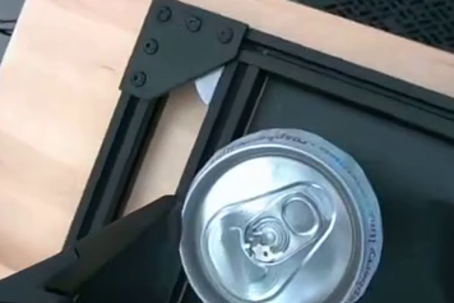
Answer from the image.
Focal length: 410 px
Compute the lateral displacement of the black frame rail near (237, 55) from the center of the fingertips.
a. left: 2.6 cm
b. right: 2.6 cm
a
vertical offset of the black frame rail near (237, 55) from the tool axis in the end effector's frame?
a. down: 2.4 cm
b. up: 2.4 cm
b
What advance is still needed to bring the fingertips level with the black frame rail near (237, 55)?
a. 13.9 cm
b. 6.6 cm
a
